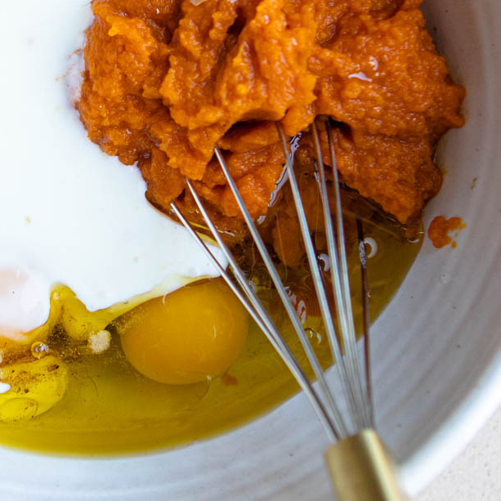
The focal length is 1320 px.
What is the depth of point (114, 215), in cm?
39.1
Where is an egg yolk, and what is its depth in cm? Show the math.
Location: (185, 333)
Endpoints: (126, 355), (247, 314)
Size in the image = sqrt((247 - 126)^2 + (355 - 314)^2) = 128 px
True size: about 3.8 cm
Distance from the camera = focal length * true size / size in the image = 1320 * 3.8 / 128 = 39.2 cm
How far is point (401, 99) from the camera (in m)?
0.367
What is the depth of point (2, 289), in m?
0.390
